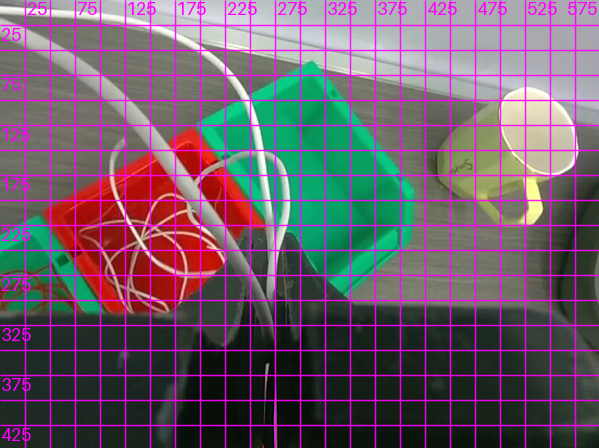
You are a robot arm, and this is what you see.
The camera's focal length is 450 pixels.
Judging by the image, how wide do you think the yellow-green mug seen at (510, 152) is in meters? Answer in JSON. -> {"value_m": 0.088}
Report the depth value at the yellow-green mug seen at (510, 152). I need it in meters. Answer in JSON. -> {"value_m": 0.368}
